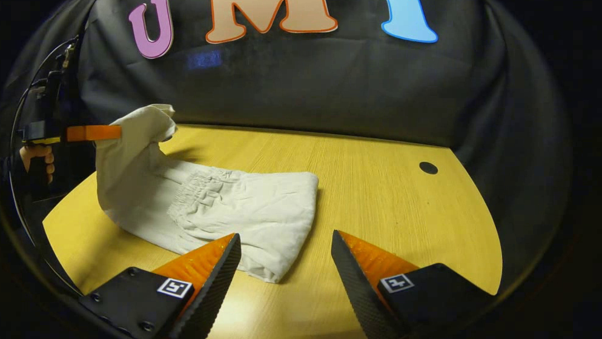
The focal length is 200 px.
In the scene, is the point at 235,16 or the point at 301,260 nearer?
the point at 301,260

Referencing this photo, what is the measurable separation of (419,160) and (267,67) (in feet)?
1.708

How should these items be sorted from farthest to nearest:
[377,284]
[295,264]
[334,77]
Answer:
[334,77]
[295,264]
[377,284]

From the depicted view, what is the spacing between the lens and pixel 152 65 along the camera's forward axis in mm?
473

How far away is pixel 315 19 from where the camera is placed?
1.168ft

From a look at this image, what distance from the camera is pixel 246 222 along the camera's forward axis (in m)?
0.272

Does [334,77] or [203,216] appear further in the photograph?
[334,77]

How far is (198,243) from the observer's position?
0.251 m

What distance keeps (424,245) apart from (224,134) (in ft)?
2.224

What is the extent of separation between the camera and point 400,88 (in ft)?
1.466

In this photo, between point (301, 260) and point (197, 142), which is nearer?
point (301, 260)

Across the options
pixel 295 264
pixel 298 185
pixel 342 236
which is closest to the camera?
pixel 342 236

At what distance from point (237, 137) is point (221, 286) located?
0.580 meters

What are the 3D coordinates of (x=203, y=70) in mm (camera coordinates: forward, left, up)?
(496, 313, 367)

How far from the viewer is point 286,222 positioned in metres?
0.275

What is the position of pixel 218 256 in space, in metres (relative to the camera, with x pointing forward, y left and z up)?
(0.106, 0.052, -0.066)

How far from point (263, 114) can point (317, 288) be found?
559 millimetres

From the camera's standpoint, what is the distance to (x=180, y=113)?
63.6cm

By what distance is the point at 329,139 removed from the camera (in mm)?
584

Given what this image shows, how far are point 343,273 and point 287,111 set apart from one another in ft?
1.762

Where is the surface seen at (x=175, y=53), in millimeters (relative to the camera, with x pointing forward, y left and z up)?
(446, 426, 450)

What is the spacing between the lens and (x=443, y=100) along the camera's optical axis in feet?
1.401

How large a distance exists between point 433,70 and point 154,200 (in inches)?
30.77
